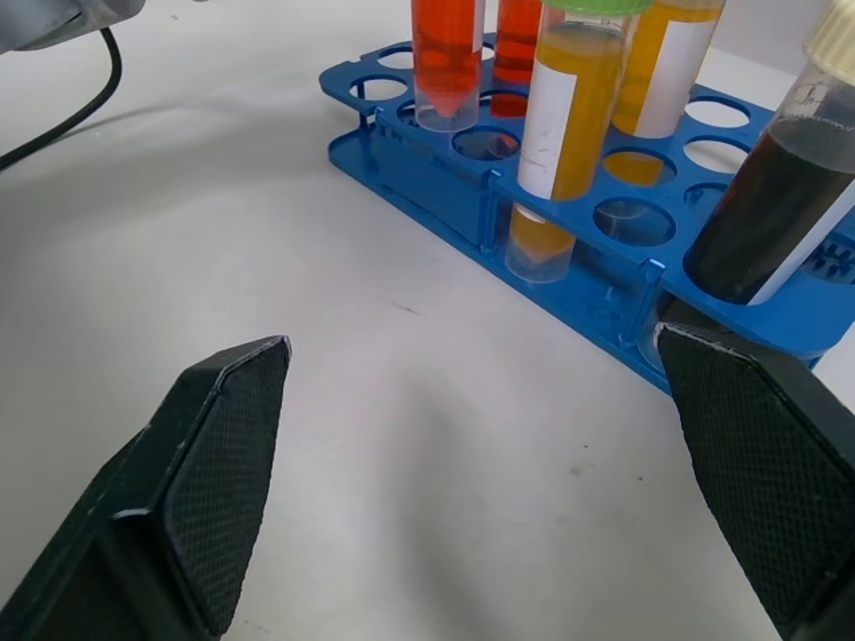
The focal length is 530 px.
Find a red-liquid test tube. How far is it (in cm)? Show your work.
Pixel: (446, 55)
Edges: (414, 66), (480, 66)
Span in the image = 480 - 414 = 66 px
Real span ≈ 2.6 cm
Distance from the camera = focal length · real span / span in the image = 530 · 2.6 / 66 = 20.9 cm
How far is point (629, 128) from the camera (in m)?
0.224
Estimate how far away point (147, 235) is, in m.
0.240
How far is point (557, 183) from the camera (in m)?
0.189
